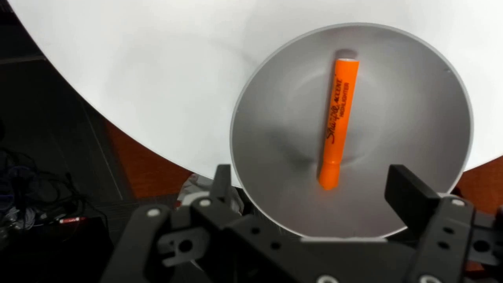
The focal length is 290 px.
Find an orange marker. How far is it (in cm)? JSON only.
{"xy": [346, 65], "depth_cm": 22.7}
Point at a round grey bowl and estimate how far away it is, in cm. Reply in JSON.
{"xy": [409, 130], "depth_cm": 25.2}
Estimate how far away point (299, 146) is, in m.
0.279
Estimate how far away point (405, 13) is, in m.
0.234
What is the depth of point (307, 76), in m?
0.253
